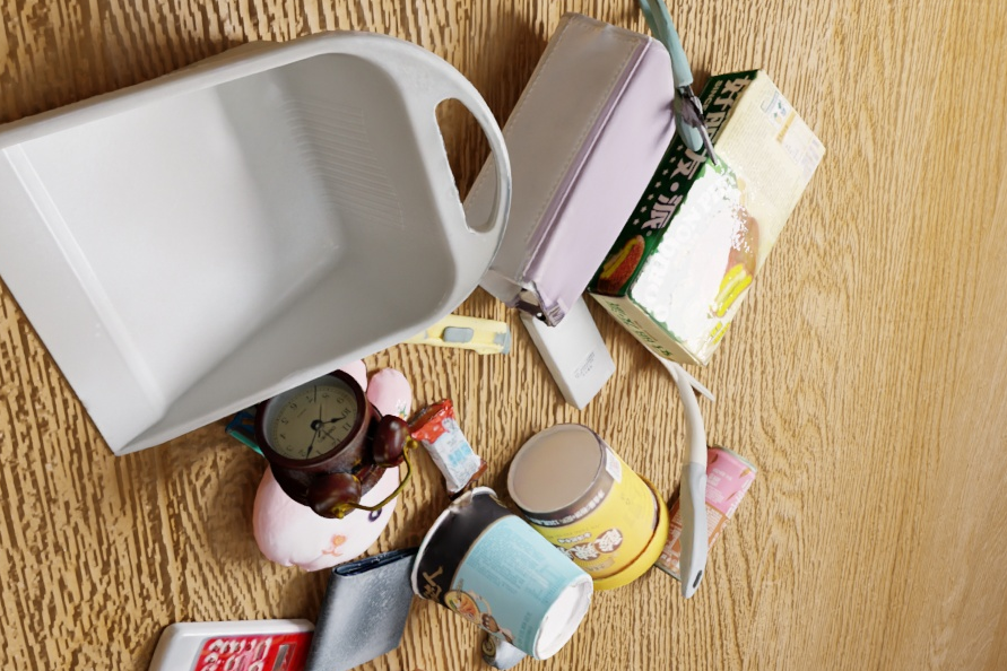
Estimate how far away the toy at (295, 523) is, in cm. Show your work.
Edges: (360, 360), (305, 571)
Actual size across the view ≈ 15.8 cm
Size in the image = √((360 - 305)² + (571 - 360)²) = 218 px
Focal length ≈ 1040 px
Distance from the camera = focal length × actual size / size in the image = 1040 × 15.8 / 218 = 75.4 cm
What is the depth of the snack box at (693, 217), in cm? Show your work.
Edges: (779, 89), (638, 339)
Actual size across the view ≈ 25.0 cm
Size in the image = √((779 - 638)² + (339 - 89)²) = 287 px
Distance from the camera = focal length × actual size / size in the image = 1040 × 25.0 / 287 = 90.6 cm
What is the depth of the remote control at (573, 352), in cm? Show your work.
Edges: (525, 311), (580, 409)
Actual size across the view ≈ 9.8 cm
Size in the image = √((580 - 525)² + (409 - 311)²) = 112 px
Distance from the camera = focal length × actual size / size in the image = 1040 × 9.8 / 112 = 91.0 cm
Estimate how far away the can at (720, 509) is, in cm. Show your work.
Edges: (735, 453), (663, 571)
Actual size across the view ≈ 15.0 cm
Size in the image = √((735 - 663)² + (571 - 453)²) = 138 px
Distance from the camera = focal length × actual size / size in the image = 1040 × 15.0 / 138 = 113.0 cm
